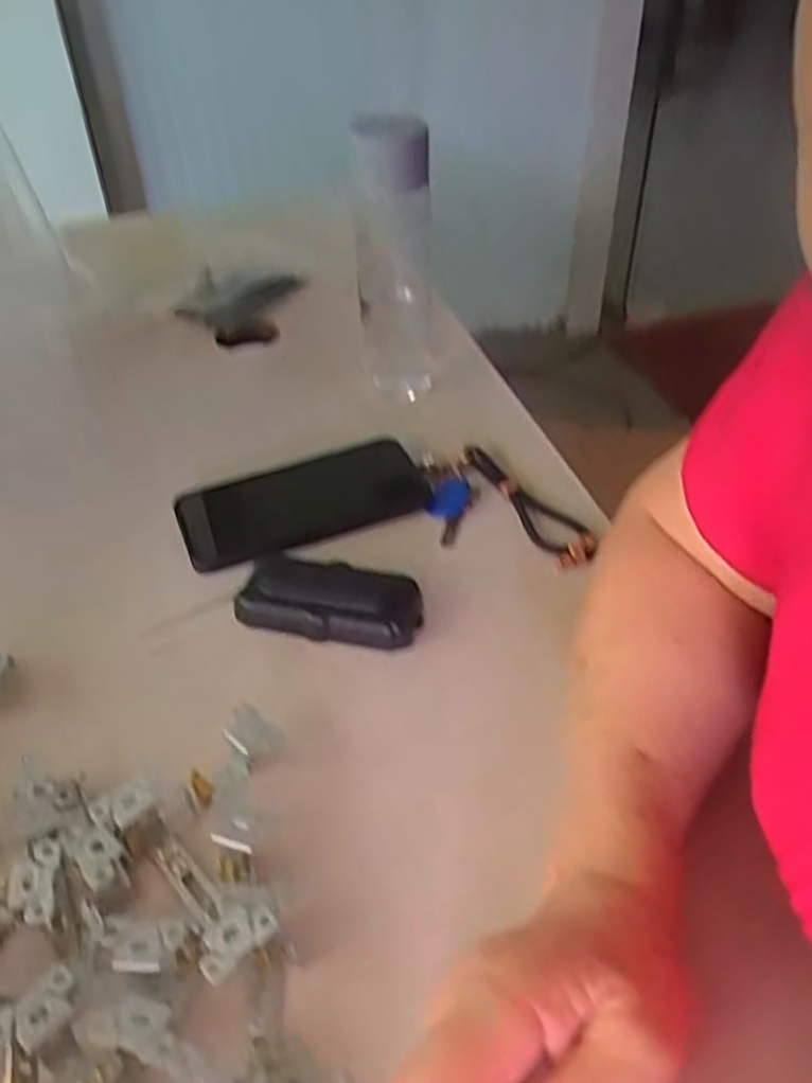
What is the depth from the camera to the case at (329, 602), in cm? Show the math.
Opposite edges: (236, 593), (424, 618)
Physical span across the line of sight ~ 11.3 cm
Span in pixels = sqrt((424 - 236)**2 + (618 - 593)**2) = 190 px
Focal length ~ 840 px
Depth = focal length * physical span / span in pixels = 840 * 11.3 / 190 = 50.0 cm
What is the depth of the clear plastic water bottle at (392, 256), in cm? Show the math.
Opposite edges: (390, 112), (399, 399)
Physical span across the line of sight ~ 21.4 cm
Span in pixels = sqrt((399 - 390)**2 + (399 - 112)**2) = 287 px
Depth = focal length * physical span / span in pixels = 840 * 21.4 / 287 = 62.6 cm
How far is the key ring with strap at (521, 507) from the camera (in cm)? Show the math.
Opposite edges: (423, 463), (565, 567)
Physical span across the line of sight ~ 11.7 cm
Span in pixels = sqrt((565 - 423)**2 + (567 - 463)**2) = 176 px
Depth = focal length * physical span / span in pixels = 840 * 11.7 / 176 = 55.8 cm
